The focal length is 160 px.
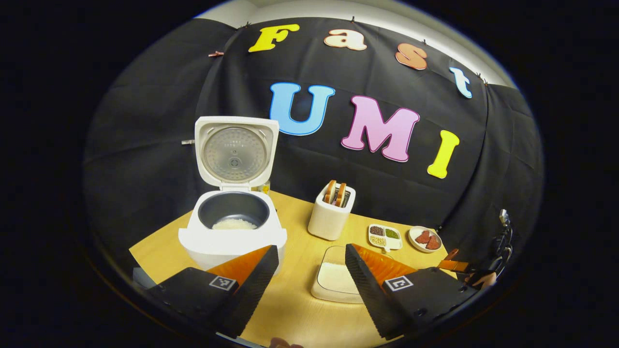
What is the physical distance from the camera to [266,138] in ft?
1.353

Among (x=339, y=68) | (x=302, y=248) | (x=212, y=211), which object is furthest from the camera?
(x=339, y=68)

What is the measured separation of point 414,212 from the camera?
73.1cm

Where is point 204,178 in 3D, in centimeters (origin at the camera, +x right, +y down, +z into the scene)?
(-33.0, 0.3, 40.4)

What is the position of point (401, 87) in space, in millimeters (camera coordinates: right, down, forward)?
(445, -494, 525)

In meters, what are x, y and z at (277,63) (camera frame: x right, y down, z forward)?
(-0.171, -0.699, 0.602)

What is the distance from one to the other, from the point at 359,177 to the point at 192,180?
102.6 cm

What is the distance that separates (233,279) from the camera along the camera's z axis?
2.89 inches

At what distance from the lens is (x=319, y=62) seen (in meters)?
0.567

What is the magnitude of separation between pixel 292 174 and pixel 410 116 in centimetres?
68.8

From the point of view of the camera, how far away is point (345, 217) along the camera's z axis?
1.567 feet

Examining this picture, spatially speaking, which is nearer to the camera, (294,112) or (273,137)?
(273,137)

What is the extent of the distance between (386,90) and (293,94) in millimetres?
454

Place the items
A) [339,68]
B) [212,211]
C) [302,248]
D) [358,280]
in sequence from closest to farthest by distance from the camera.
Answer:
[358,280] < [212,211] < [302,248] < [339,68]

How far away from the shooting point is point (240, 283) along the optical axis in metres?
0.070

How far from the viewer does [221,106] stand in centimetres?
72.5

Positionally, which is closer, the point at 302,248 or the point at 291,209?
the point at 302,248

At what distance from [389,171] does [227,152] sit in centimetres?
70.1

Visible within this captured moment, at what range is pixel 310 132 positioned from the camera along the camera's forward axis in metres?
0.713

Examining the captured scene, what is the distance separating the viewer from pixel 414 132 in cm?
59.6

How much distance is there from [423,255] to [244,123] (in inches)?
34.11

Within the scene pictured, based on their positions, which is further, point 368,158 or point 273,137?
point 368,158

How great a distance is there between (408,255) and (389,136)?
0.610 meters
